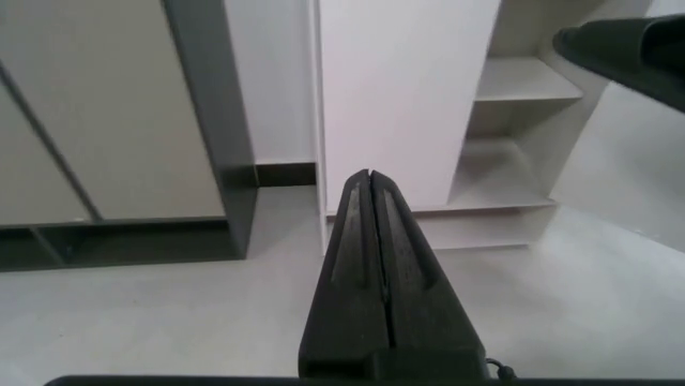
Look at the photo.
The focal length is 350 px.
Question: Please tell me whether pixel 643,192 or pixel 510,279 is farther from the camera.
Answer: Pixel 510,279.

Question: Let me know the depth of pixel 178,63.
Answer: 19.4 in.

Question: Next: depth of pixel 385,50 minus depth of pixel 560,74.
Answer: -6.8 in.

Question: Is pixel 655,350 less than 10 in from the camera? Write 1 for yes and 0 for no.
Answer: 0

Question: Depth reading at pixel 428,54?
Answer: 20.1 in.

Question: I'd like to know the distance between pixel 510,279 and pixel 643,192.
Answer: 11.2 in.

